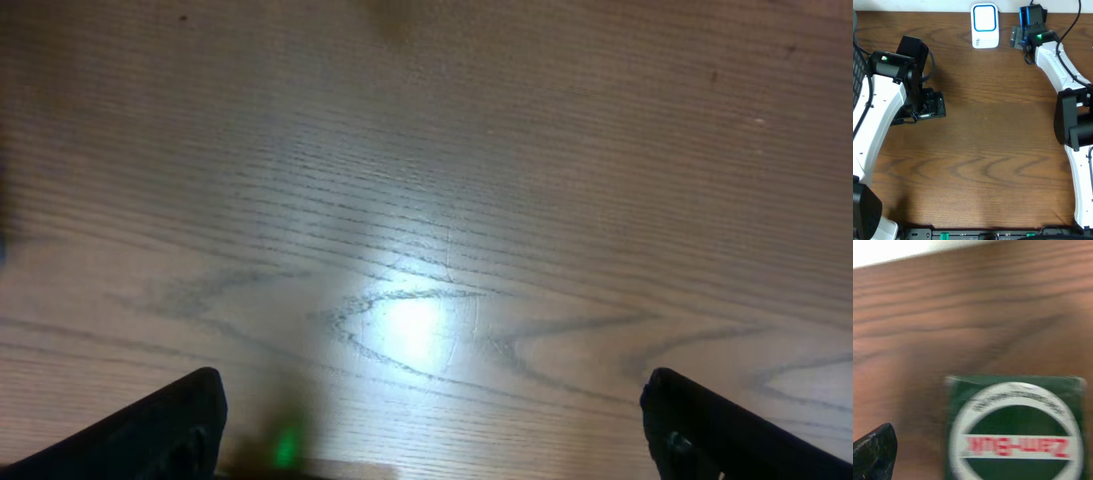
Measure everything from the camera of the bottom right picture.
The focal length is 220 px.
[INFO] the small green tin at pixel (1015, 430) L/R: right
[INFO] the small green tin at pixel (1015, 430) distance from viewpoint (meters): 0.09
